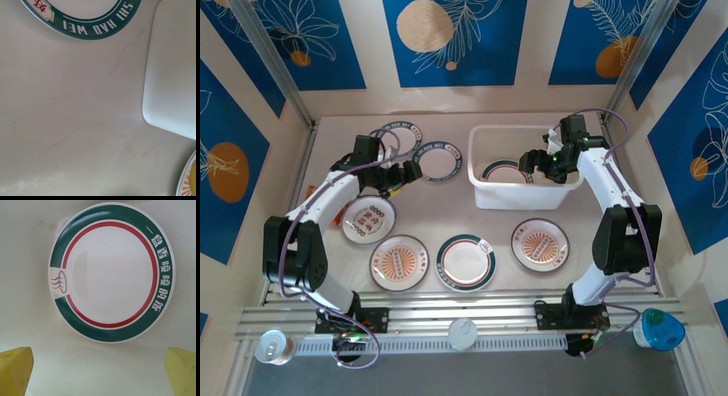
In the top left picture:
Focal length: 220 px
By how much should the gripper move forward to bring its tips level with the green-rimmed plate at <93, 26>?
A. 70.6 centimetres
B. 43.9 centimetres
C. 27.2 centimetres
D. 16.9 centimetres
D
